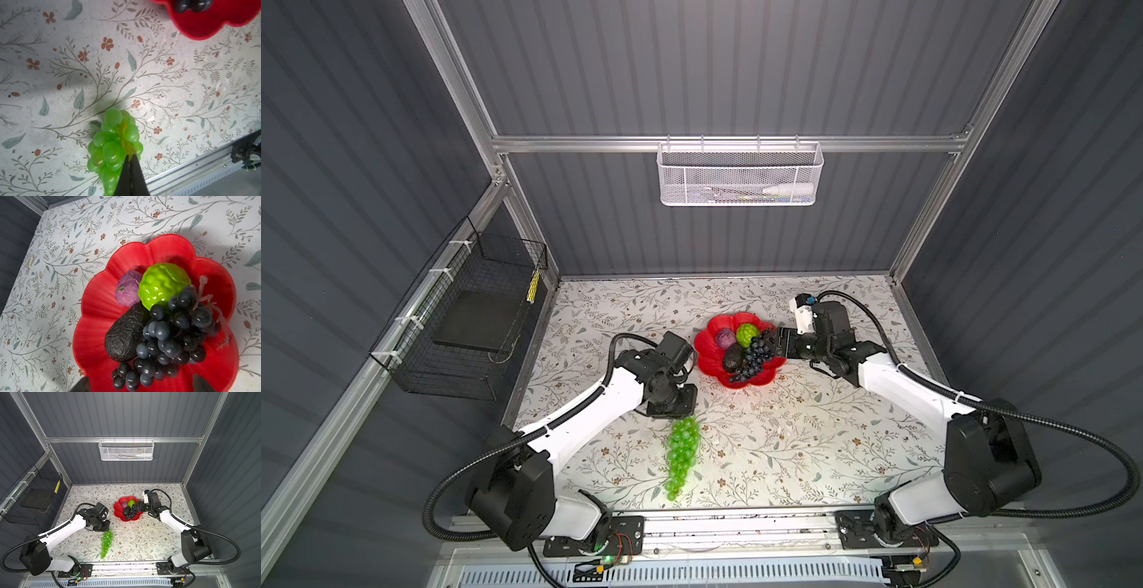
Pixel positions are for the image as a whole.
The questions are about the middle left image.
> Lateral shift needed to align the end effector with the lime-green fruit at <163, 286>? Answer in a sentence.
To be in line with the lime-green fruit at <163, 286>, the fingertips should slide 2.7 cm right.
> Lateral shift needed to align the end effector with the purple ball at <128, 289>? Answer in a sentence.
To be in line with the purple ball at <128, 289>, the fingertips should slide 2.0 cm left.
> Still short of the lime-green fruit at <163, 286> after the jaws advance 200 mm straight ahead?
no
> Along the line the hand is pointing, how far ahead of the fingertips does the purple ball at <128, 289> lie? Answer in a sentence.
The axial distance from the jaws to the purple ball at <128, 289> is 15.6 cm.
